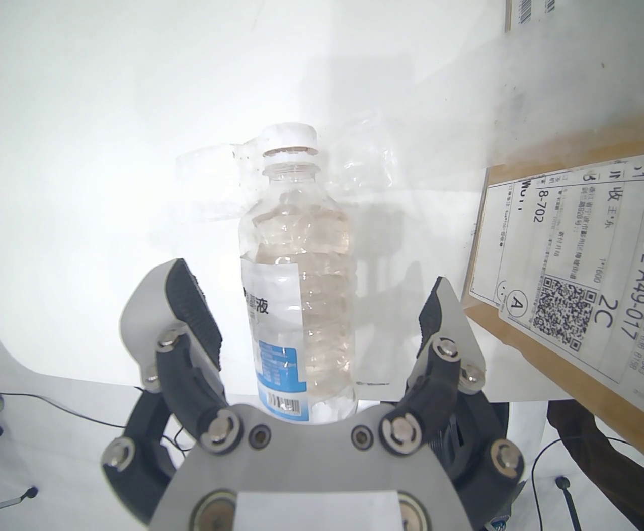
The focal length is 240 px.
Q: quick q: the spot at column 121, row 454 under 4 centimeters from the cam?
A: Nope
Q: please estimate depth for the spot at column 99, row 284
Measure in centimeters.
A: Its depth is about 18.8 centimeters.
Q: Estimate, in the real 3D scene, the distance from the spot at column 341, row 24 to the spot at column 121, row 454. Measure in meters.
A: Somewhere around 0.225 meters.
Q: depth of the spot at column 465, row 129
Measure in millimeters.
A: Its depth is about 151 millimeters.
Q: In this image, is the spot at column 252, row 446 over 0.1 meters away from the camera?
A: Nope
